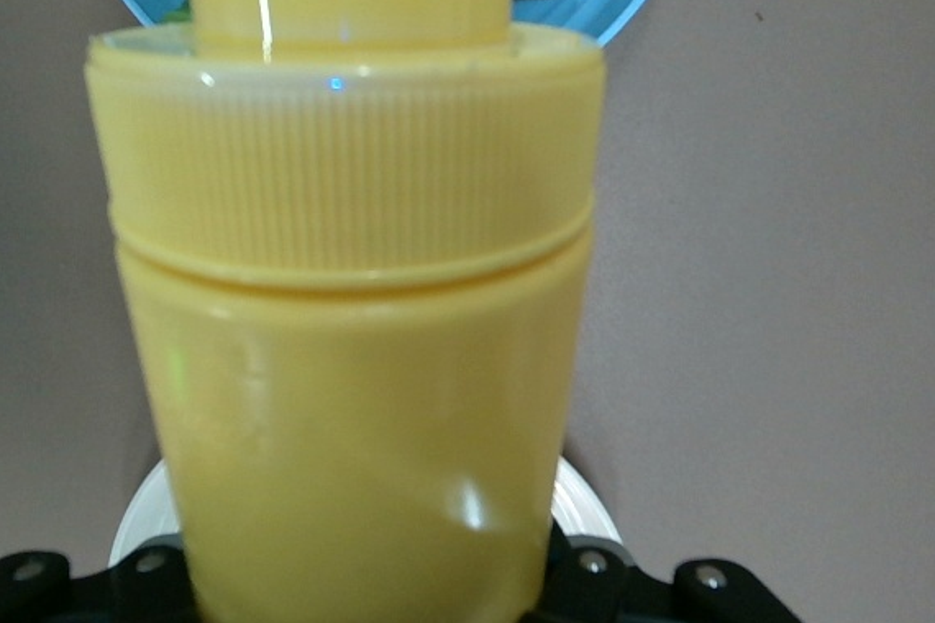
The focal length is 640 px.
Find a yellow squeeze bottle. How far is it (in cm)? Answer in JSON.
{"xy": [350, 158], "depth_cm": 6.4}
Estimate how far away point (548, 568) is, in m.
0.113
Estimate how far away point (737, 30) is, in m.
0.215
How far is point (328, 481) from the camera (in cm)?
7.7
